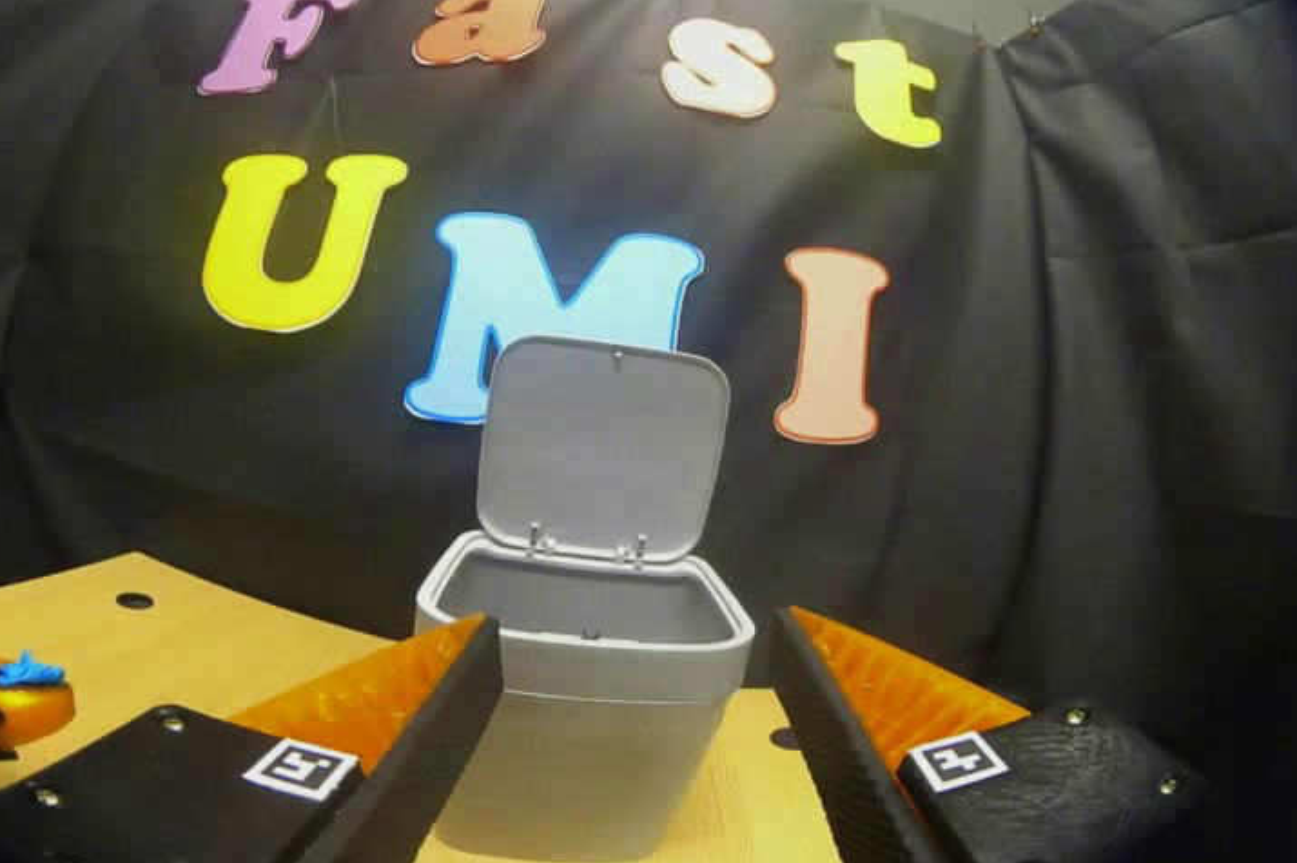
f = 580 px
Measured side to side, is the lid located at <608, 410> larger than 40 centimeters? Yes or no?

No

Depth reading at the grey bin located at <624, 624>? Answer in cm.

48.8 centimeters

